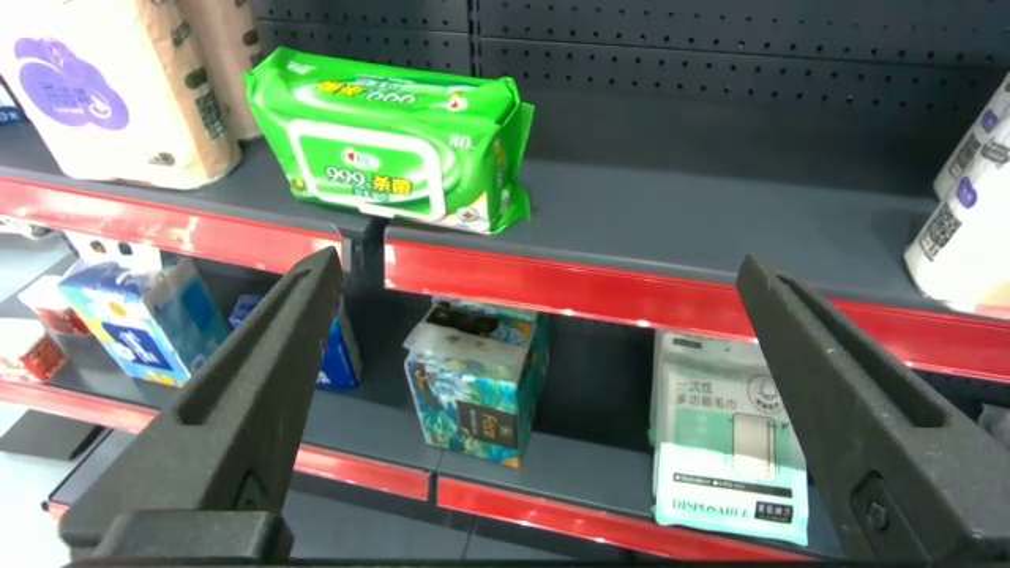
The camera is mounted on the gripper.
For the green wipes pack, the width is 10.8 centimeters.
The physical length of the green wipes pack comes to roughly 19.1 centimeters.
